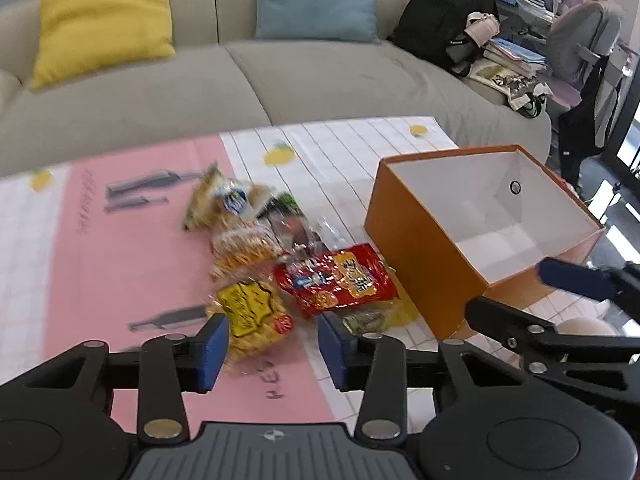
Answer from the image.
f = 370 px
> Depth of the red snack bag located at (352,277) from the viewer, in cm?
41.0 cm
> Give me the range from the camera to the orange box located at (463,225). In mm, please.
531 mm
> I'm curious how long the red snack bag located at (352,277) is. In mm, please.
120 mm
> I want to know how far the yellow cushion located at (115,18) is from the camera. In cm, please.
90.1 cm
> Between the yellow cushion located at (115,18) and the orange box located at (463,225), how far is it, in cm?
106.3 cm
